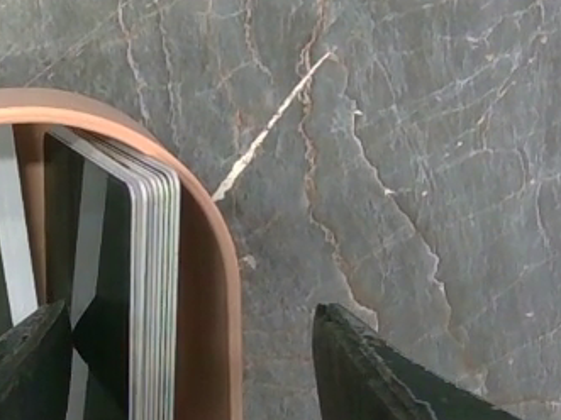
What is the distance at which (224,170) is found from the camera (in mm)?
177

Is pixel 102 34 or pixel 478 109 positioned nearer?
pixel 102 34

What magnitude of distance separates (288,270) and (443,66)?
0.063 m

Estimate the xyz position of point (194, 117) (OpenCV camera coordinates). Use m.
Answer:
(-0.021, -0.022, 0.171)

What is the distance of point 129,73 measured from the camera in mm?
164

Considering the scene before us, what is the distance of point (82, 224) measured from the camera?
137mm

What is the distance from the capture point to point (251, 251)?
18.5cm

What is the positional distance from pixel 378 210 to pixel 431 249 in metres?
0.020

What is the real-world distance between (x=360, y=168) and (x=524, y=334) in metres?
0.073

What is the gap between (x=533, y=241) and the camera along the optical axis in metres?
0.208

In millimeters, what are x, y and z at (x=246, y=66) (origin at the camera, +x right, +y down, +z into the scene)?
(-8, -33, 172)

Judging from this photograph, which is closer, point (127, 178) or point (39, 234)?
point (127, 178)

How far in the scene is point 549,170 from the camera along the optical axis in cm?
20.3

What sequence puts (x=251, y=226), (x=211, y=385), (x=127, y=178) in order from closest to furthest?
1. (x=127, y=178)
2. (x=211, y=385)
3. (x=251, y=226)

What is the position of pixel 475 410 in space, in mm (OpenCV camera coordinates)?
(24, 25, 93)

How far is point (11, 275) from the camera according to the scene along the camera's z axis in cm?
15.4

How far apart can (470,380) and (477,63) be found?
8.9 centimetres

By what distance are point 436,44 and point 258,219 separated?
6.0cm

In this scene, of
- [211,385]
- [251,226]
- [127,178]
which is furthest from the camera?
[251,226]

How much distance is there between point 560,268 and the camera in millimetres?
213

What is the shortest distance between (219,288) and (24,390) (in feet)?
0.149

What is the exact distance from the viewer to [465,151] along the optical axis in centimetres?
19.4

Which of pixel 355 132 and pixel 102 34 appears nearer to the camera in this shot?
pixel 102 34
